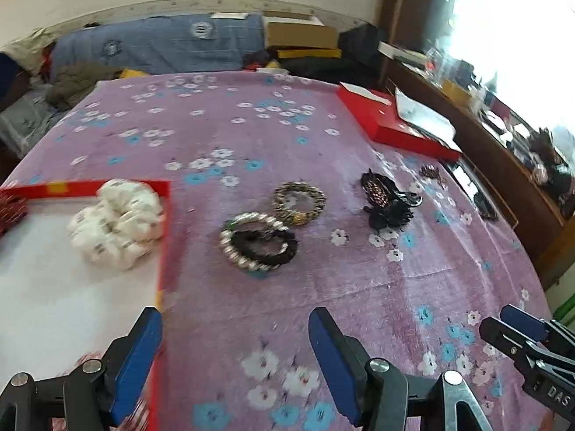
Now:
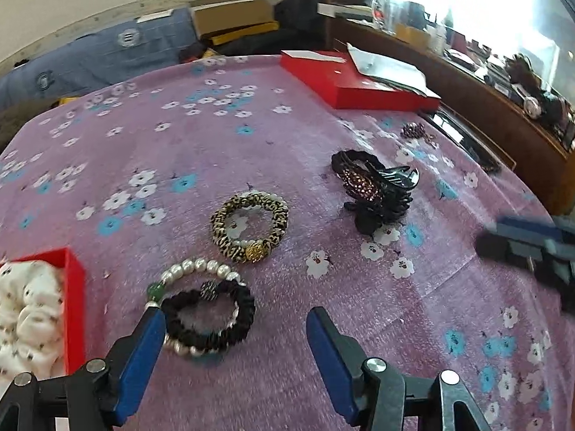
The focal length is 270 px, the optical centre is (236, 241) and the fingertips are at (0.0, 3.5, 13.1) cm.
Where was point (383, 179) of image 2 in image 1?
[395, 197]
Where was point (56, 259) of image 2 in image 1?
[158, 187]
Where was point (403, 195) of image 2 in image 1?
[407, 211]
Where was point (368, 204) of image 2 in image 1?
[380, 211]
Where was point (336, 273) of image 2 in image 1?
[350, 246]
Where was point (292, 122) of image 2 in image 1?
[337, 143]
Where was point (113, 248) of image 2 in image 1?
[197, 194]
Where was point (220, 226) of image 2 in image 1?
[281, 196]
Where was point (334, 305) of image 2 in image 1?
[345, 264]
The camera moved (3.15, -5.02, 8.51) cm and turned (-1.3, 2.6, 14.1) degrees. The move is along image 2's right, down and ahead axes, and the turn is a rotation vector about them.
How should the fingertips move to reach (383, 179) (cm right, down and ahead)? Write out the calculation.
In image 1: (395, 197)
Lens distortion: too large to triangulate
Depth: about 16.7 cm
Right of the camera: about 10.4 cm
Down from the camera: about -4.4 cm
Offset = (right, down, depth) - fingertips = (10.4, -4.4, 16.7) - (0.0, 3.5, 13.1) = (10.4, -7.9, 3.6) cm
Between the fingers? no
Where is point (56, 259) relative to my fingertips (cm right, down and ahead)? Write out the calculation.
In image 1: (158, 187)
Lens distortion: too large to triangulate
Depth: about 16.9 cm
Right of the camera: about -13.5 cm
Down from the camera: about 1.4 cm
Offset = (right, down, depth) - fingertips = (-13.5, 1.4, 16.9) - (0.0, 3.5, 13.1) = (-13.5, -2.1, 3.8) cm
Between the fingers? no
